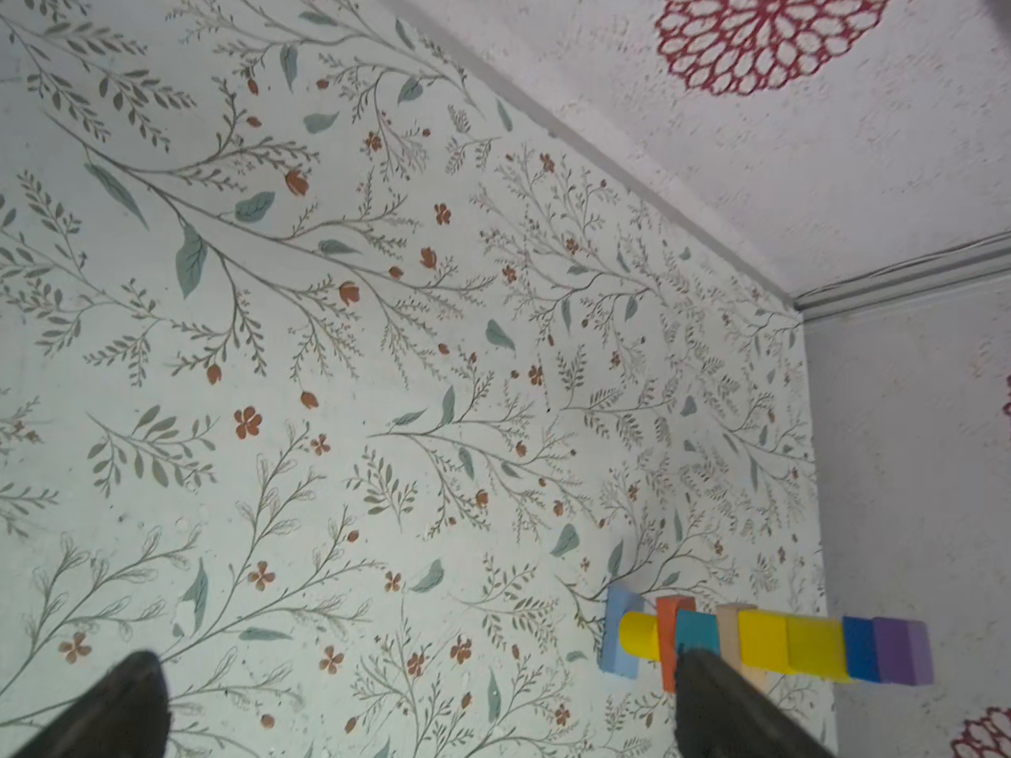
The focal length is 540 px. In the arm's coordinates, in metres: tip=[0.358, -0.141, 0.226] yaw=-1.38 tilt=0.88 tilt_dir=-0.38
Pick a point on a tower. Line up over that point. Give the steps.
Tower: pixel (769, 644)
Where the gripper would land: (184, 576)
Error right in the picture ≈ 0.325 m
Error up in the picture ≈ -0.048 m
Picture right, in the arm's axes = (cos(yaw), sin(yaw)) = (cos(-1.38), sin(-1.38)) = (0.190, -0.982)
Picture up, in the arm's axes = (-sin(yaw), cos(yaw)) = (0.982, 0.190)
Move = error right * picture right + error up * picture up = 0.325 * (0.190, -0.982) + (-0.048) * (0.982, 0.190) = (0.015, -0.328) m
New position = tip + move = (0.358, -0.141) + (0.015, -0.328) = (0.373, -0.469) m
Distance to move = sqrt(0.015^2 + (-0.328)^2) = 0.328 m
Lined up before moving (within 0.02 m)? 0.328 >= 0.02, so no
